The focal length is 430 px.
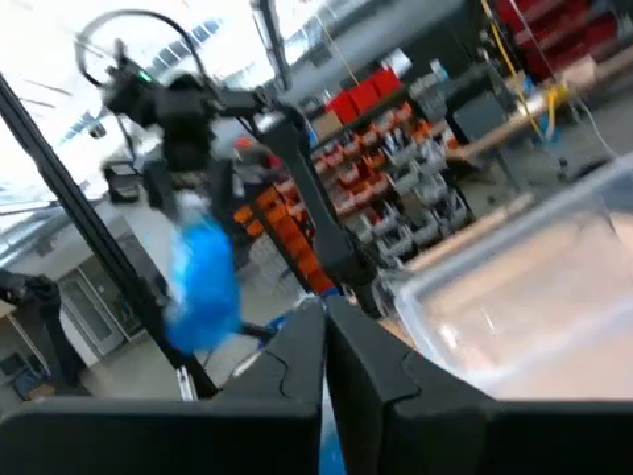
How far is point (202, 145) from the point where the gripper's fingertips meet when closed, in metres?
0.40

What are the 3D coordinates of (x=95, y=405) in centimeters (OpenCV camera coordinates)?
(-1.8, 1.4, 3.3)

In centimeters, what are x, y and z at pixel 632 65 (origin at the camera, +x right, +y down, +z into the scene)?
(151.7, -83.2, 220.0)

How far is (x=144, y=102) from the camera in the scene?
46.8 cm

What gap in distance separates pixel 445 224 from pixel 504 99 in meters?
0.73

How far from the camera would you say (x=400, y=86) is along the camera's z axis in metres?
2.27

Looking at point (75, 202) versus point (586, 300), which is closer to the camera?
point (586, 300)

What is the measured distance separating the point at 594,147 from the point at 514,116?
1676 millimetres

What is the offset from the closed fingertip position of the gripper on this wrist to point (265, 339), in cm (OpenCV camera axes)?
(-9.4, 16.7, 66.3)

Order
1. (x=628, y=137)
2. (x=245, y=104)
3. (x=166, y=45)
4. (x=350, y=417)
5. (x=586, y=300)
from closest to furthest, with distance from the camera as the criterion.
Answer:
(x=350, y=417), (x=586, y=300), (x=245, y=104), (x=628, y=137), (x=166, y=45)

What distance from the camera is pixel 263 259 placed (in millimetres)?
2937

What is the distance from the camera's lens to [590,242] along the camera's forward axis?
456mm

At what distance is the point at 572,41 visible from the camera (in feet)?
14.01

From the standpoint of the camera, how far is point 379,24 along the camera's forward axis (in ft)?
15.09

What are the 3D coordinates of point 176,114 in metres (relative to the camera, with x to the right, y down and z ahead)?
(-0.150, -0.131, 0.444)

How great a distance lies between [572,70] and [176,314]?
266.5 centimetres

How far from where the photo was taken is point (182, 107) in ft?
1.46

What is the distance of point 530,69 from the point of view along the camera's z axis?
14.493ft

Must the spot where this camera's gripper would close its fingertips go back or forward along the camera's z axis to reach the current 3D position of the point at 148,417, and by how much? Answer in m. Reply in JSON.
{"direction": "back", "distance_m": 0.076}

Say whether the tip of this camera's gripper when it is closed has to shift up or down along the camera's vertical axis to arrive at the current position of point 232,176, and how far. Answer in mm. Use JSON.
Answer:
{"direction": "up", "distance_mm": 87}

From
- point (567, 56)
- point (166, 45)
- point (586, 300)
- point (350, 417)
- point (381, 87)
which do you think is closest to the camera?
point (350, 417)

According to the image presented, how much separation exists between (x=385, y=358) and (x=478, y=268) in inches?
13.93

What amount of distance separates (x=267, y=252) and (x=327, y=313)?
2849 mm

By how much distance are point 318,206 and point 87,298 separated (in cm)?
470.9

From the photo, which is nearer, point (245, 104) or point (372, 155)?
point (245, 104)

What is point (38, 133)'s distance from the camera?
0.71 meters

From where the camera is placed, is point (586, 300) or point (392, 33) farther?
point (392, 33)
